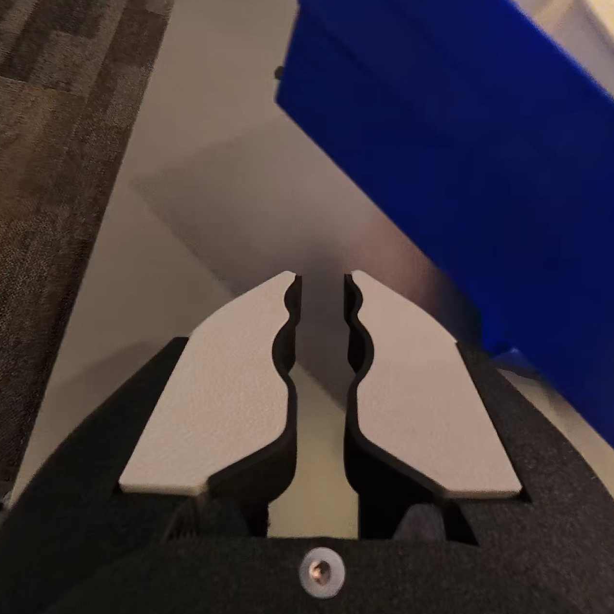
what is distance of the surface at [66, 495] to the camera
Roughly 2.5in.
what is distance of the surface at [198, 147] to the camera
Roughly 16.3in.
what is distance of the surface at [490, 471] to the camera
Roughly 2.6in.
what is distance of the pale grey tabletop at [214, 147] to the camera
Roughly 16.5in.
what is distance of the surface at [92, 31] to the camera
Roughly 53.5in.
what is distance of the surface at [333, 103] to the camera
Roughly 7.1in.
